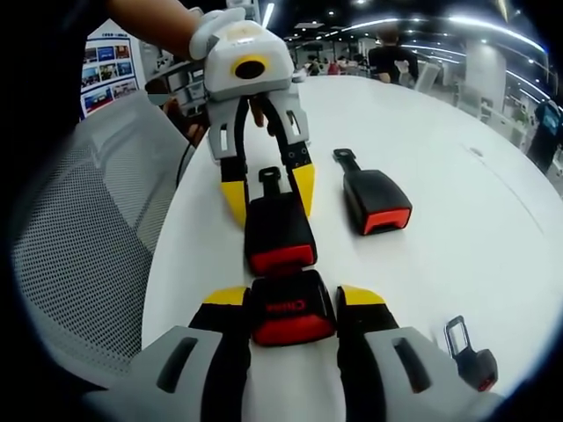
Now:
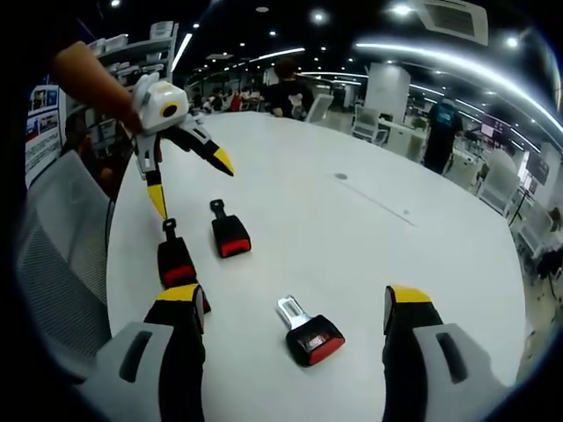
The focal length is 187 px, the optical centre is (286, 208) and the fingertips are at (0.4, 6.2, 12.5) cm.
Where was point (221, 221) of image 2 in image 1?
[357, 176]
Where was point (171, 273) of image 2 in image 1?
[265, 256]
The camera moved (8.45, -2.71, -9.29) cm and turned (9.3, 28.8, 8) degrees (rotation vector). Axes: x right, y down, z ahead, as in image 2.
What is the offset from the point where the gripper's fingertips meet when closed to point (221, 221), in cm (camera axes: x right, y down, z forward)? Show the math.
Same point in image 1: (357, 176)
Lens distortion: too large to triangulate
Estimated depth ≈ 29.4 cm
Right of the camera ≈ -10.8 cm
Down from the camera ≈ 2.1 cm
Offset = (right, down, depth) - fingertips = (-10.8, 2.1, 29.4) - (0.4, 6.2, 12.5) = (-11.2, -4.1, 16.9) cm
If I closed now, would that point be between the fingertips? no
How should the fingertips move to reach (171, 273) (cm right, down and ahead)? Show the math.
Same point in image 1: (265, 256)
Lens distortion: too large to triangulate
Estimated depth ≈ 19.6 cm
Right of the camera ≈ -14.7 cm
Down from the camera ≈ 8.4 cm
Offset = (right, down, depth) - fingertips = (-14.7, 8.4, 19.6) - (0.4, 6.2, 12.5) = (-15.1, 2.2, 7.1) cm
If I closed now, would that point be between the fingertips? no
